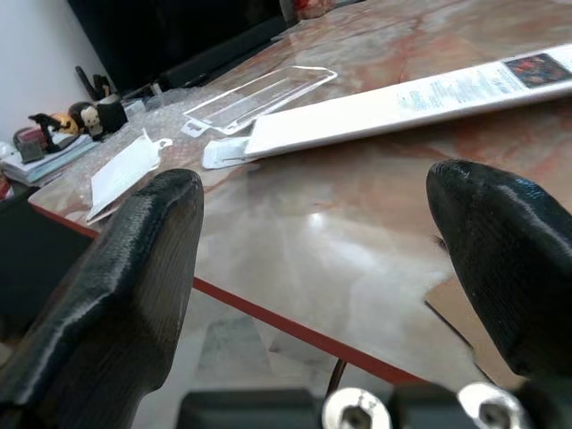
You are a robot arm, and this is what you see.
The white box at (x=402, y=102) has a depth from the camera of 273 mm.
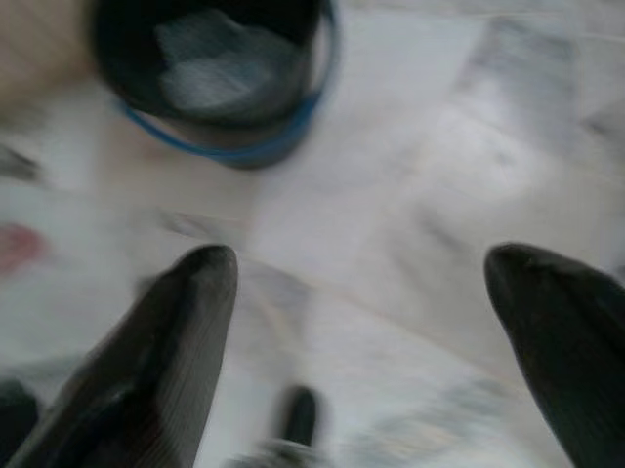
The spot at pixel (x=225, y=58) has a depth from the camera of 643 mm.
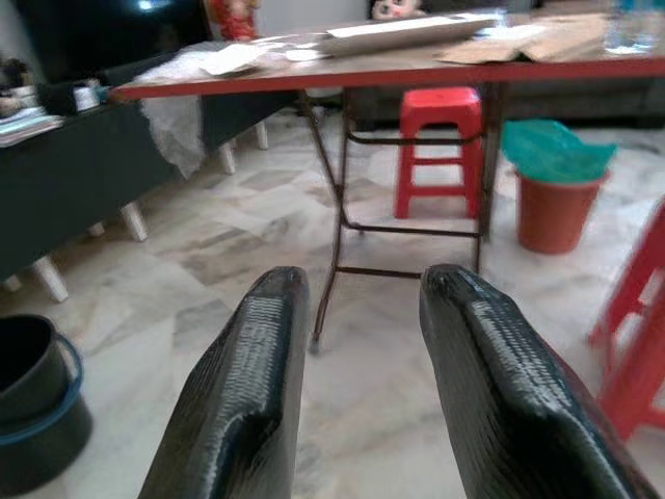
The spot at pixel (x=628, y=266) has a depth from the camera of 927 mm.
